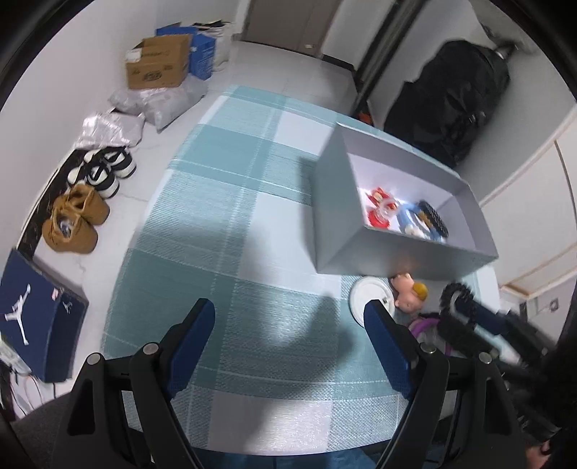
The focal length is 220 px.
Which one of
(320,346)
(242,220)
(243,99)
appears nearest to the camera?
(320,346)

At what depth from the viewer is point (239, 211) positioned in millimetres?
162

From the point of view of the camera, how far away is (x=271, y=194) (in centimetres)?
17.8

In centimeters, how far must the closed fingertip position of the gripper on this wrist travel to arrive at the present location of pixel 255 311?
2.1

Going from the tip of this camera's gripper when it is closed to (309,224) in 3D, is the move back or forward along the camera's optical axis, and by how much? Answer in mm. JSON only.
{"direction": "forward", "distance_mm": 44}

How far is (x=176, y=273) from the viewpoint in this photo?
0.420 ft

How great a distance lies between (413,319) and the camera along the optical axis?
0.528 feet

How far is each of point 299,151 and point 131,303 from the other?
7.95 inches

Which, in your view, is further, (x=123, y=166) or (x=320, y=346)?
(x=123, y=166)

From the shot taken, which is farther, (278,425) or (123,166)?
(123,166)

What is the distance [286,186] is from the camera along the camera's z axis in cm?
18.6

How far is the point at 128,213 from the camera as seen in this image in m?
0.551

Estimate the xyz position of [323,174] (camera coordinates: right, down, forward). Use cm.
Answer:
(2.8, -5.6, 16.9)

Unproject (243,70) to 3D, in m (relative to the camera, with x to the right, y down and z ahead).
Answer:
(-0.304, -1.191, 1.139)

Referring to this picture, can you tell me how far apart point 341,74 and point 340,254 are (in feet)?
7.268

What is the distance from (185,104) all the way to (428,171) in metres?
0.992

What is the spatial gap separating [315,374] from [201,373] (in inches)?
2.76

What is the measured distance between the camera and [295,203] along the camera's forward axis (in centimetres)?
18.1

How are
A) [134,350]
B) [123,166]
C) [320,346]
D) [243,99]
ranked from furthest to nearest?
1. [123,166]
2. [243,99]
3. [320,346]
4. [134,350]

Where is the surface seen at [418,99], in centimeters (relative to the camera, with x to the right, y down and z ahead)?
(33.7, -37.9, 40.9)

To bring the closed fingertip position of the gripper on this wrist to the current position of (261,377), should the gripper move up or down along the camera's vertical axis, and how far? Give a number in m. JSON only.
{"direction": "down", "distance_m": 0.043}

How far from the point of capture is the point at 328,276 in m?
0.159

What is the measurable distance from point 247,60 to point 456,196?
1.783 m

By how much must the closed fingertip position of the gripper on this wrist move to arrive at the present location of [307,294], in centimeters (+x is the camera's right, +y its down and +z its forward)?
(1.4, -0.2, 1.7)

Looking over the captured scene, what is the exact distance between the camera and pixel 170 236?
0.448 ft

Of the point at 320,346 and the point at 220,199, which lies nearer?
the point at 320,346

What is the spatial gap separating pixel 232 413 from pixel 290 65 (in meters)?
2.009
